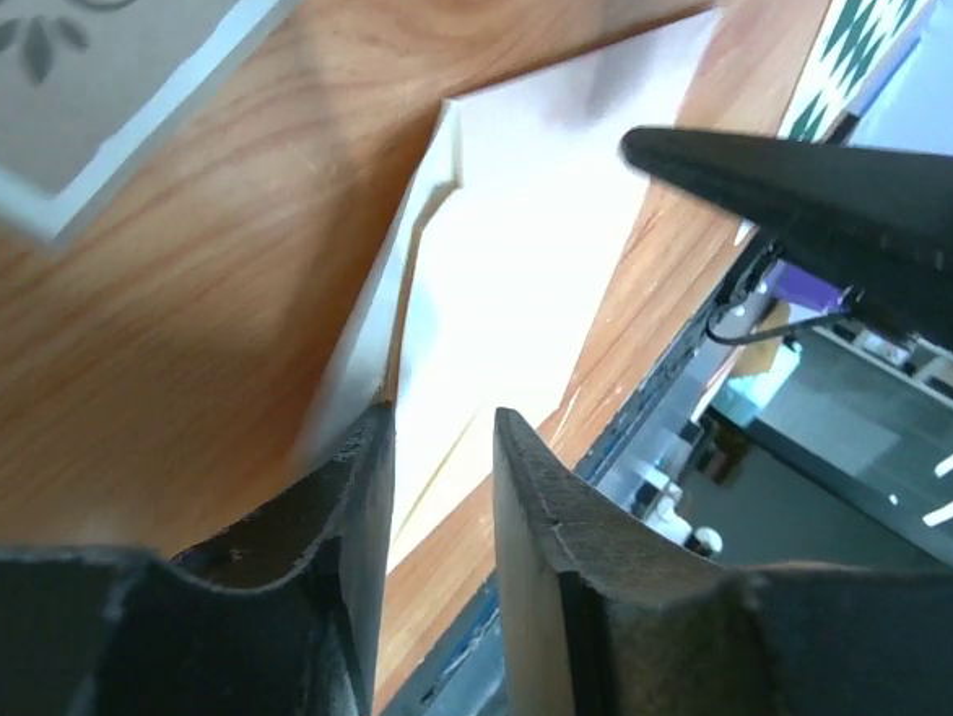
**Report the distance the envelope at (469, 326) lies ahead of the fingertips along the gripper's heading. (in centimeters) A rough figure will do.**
3 cm

